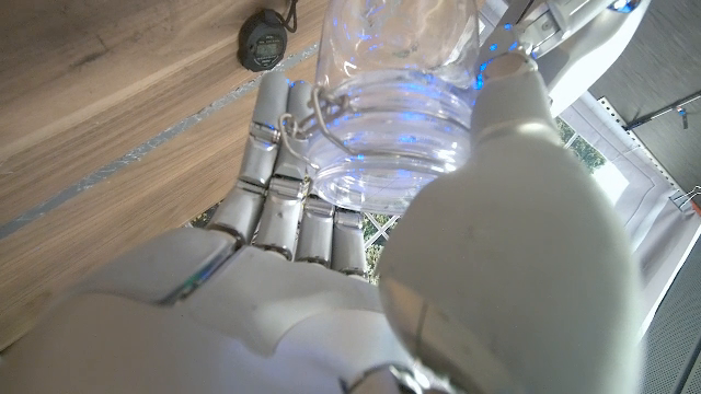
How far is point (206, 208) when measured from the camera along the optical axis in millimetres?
547

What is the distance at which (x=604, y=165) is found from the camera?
0.716 m

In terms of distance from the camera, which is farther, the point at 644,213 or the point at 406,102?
the point at 644,213

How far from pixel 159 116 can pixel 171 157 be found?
0.079m

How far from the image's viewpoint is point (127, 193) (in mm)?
361

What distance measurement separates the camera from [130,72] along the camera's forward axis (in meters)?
0.246

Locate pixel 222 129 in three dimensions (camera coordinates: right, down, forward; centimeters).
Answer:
(-21.1, -11.3, 39.3)

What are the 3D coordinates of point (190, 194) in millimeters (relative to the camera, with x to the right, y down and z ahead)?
(-313, -20, 466)

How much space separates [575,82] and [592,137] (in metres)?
0.798

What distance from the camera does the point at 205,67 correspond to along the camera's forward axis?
0.294 m

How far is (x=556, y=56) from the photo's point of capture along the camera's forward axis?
0.577 ft

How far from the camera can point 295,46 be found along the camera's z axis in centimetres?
36.0

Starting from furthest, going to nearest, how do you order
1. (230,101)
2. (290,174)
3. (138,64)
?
1. (230,101)
2. (138,64)
3. (290,174)

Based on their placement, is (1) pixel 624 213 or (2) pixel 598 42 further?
(1) pixel 624 213

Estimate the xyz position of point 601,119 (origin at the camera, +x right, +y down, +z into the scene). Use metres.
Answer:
(0.769, -0.247, 0.763)

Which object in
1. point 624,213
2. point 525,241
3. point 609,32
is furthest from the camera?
point 624,213

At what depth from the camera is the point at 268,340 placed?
0.175 feet

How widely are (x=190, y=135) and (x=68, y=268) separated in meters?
0.297

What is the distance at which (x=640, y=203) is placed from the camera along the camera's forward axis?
689 millimetres

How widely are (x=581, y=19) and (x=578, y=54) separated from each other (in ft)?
0.064

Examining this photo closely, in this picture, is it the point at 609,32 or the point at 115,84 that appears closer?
the point at 609,32

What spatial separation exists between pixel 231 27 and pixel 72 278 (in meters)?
0.483

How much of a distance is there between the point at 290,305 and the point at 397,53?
84 mm
